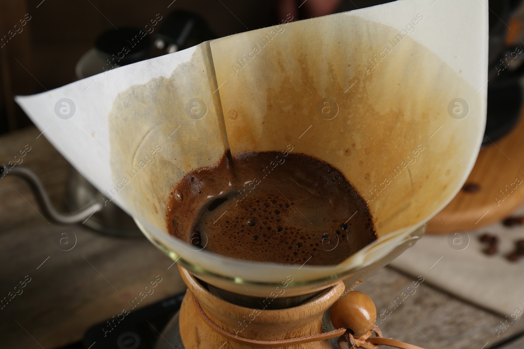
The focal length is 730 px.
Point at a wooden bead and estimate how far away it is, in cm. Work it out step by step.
Position in the image: (354, 313)
Endpoints: (331, 308), (376, 318)
Size in the image = √((376 - 331)² + (318 - 308)²) = 46 px
Physical size ≈ 2.0 cm
Depth = focal length · physical size / size in the image = 730 · 2.0 / 46 = 31.7 cm
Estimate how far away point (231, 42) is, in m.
0.313
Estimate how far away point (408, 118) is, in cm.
30.7
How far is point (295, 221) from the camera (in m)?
0.314
